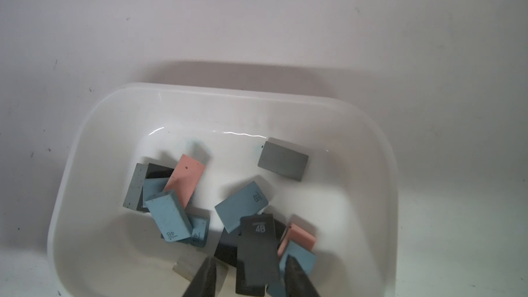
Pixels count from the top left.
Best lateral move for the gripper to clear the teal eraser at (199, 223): right.
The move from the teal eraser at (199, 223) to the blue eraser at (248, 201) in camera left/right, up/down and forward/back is 4.8 centimeters to the right, 2.2 centimeters up and 1.0 centimeters back.
